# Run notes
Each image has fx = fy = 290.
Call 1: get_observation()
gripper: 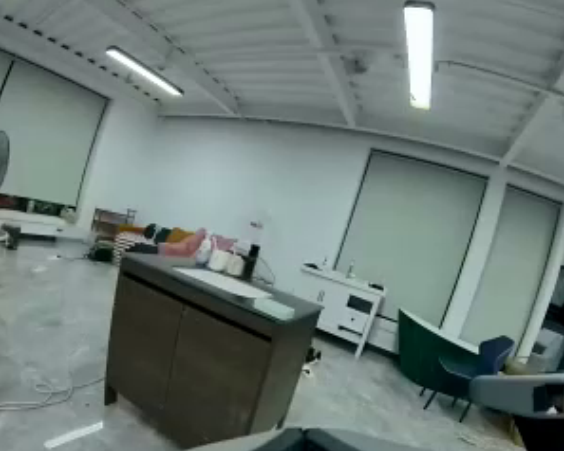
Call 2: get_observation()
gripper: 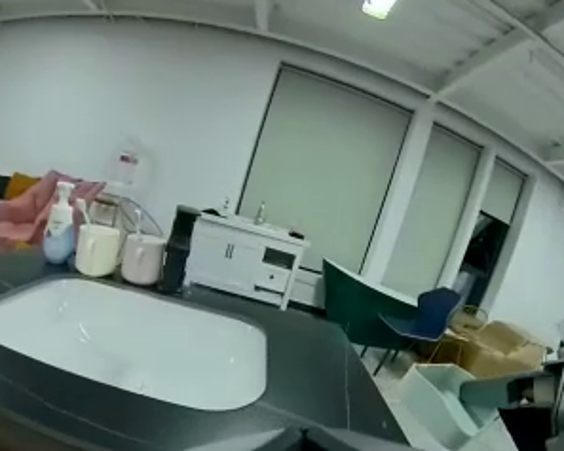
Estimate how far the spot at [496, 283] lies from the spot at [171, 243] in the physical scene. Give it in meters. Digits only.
4.36
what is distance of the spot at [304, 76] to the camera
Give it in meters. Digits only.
3.22
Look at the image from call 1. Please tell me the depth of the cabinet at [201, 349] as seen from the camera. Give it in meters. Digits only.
0.92
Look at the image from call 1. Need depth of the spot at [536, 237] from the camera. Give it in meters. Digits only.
2.93
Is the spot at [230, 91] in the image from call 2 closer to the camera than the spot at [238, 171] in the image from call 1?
yes
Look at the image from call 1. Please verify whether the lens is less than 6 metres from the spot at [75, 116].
yes
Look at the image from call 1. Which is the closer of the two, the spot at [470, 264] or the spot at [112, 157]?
spot at [470, 264]
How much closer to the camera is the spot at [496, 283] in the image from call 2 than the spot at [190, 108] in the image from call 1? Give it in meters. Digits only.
1.73
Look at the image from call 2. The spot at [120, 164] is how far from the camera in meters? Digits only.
2.82
